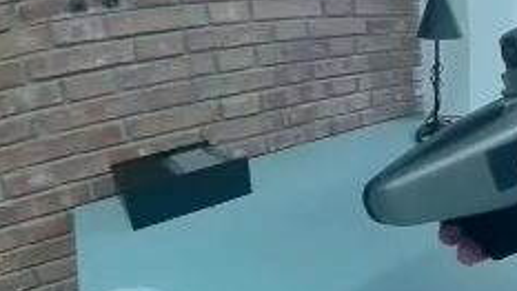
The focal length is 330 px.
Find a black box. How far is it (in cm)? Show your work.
Pixel: (160, 187)
Opposite edges: (121, 198), (242, 160)
Size in the image = sqrt((242 - 121)^2 + (198 - 160)^2) = 127 px
Physical size ≈ 24.1 cm
Distance = focal length * physical size / size in the image = 330 * 24.1 / 127 = 62.6 cm
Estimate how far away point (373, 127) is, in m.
1.044
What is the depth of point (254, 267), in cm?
45.7
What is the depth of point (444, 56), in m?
1.028
